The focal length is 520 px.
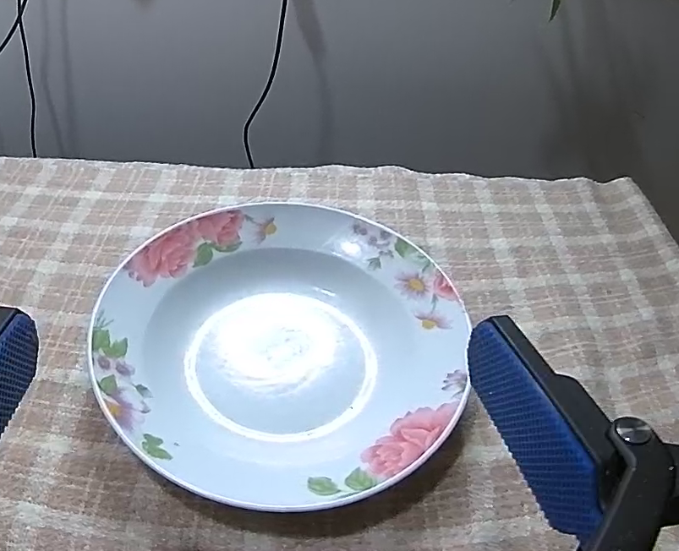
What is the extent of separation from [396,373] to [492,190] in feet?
0.67

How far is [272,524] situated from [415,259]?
6.09 inches

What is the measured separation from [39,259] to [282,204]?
0.516 feet

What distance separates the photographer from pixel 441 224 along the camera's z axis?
35.8cm

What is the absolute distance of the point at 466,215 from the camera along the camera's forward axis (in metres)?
0.37

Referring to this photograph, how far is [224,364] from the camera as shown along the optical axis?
0.25 meters

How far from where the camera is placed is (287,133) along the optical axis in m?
0.54

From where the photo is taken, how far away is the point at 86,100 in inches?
19.35

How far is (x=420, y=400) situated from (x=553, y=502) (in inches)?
5.89

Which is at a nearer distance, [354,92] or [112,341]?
[112,341]

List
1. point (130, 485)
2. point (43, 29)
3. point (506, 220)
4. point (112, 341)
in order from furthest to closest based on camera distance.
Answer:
point (43, 29)
point (506, 220)
point (112, 341)
point (130, 485)

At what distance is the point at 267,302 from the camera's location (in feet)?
0.93

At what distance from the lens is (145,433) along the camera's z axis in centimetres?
19.3

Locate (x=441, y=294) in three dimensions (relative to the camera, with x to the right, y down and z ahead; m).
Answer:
(0.053, 0.011, 0.266)

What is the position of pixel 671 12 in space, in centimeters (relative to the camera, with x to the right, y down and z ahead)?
(38.9, -25.9, 44.1)

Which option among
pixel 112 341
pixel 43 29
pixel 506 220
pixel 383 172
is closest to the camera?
pixel 112 341

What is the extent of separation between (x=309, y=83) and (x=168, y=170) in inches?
7.67

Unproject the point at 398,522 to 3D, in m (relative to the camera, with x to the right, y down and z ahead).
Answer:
(0.029, 0.107, 0.205)

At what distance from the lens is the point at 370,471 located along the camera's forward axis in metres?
0.20

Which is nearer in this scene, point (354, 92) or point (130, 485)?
point (130, 485)

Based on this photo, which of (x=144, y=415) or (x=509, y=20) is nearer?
(x=144, y=415)

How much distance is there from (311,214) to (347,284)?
4.7 cm

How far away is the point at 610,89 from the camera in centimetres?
50.9
